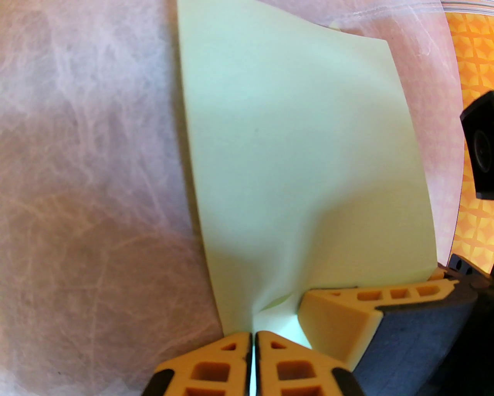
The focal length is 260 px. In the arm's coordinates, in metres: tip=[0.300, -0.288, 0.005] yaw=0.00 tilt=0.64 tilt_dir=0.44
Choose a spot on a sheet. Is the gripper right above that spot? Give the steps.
Sheet: pixel (293, 154)
Going straight down, the gripper lands at: (230, 327)
Gap right in the picture ≈ 0.019 m
Gap up in the picture ≈ 0.064 m
Picture right, in the arm's axes = (cos(yaw), sin(yaw)) = (cos(0.00), sin(0.00)) = (1.000, 0.000)
Picture up, in the arm's axes = (-sin(yaw), cos(yaw)) = (0.000, 1.000)
Move = gap right · picture right + gap up · picture up = 0.019 · (1.000, 0.000) + 0.064 · (0.000, 1.000) = (0.019, 0.064) m
New position = tip + move = (0.300, -0.288) + (0.019, 0.064) = (0.319, -0.224) m
Distance to move = √(0.019² + 0.064²) = 0.067 m
Lined up (within 0.02 m)? 0.067 ≥ 0.02, so no
